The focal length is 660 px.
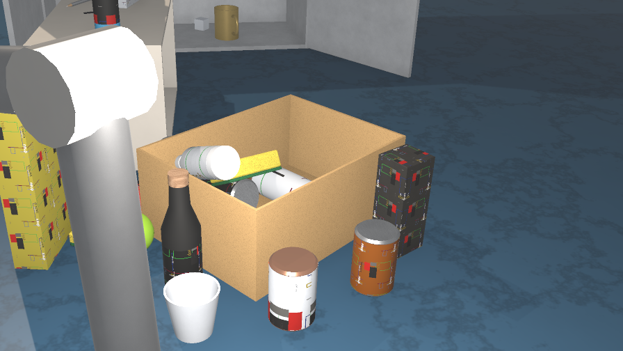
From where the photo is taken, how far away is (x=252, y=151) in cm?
138.9

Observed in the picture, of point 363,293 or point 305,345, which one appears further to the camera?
point 363,293

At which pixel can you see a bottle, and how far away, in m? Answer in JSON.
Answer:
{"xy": [180, 230], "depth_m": 0.969}

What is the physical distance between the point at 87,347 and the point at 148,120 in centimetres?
57.7

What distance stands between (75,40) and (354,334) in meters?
0.651

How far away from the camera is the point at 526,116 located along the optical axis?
1.837 meters

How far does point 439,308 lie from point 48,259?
65.8 centimetres

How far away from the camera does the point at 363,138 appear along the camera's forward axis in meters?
1.327

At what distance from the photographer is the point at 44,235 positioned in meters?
1.091

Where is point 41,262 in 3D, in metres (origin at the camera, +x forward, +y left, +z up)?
(1.108, 0.454, -0.146)

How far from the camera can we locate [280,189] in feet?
4.248

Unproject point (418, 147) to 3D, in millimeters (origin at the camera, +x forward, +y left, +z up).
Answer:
(1620, -264, 68)

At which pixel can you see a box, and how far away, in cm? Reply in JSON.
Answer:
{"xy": [404, 193], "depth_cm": 112.5}

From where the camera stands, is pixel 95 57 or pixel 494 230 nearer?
pixel 95 57

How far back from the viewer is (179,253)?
982 mm

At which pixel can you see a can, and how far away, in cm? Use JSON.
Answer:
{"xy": [292, 288], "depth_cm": 96.3}

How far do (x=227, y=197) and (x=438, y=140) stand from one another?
31.27 inches

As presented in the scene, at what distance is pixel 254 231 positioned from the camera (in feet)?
3.302

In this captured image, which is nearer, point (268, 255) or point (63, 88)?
point (63, 88)

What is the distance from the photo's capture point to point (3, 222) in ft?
4.069
